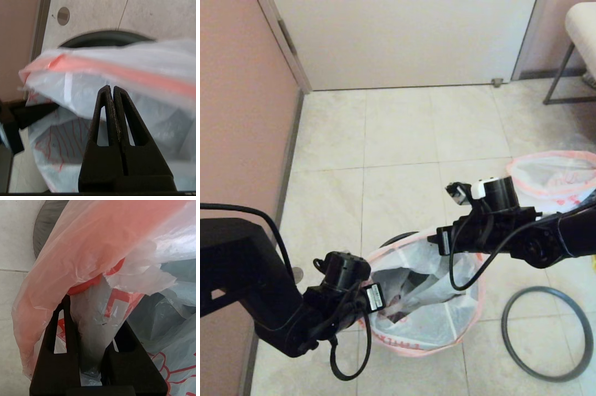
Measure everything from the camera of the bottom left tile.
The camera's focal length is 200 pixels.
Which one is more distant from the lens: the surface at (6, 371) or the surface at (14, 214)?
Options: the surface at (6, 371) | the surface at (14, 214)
the surface at (6, 371)

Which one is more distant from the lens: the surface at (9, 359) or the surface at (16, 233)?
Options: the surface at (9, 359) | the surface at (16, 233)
the surface at (9, 359)

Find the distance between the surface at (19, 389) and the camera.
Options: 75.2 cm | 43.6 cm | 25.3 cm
43.6 cm

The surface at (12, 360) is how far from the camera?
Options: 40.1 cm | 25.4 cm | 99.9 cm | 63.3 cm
40.1 cm

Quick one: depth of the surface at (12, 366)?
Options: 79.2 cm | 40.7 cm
40.7 cm

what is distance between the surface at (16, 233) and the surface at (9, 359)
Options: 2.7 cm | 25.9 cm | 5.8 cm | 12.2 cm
25.9 cm

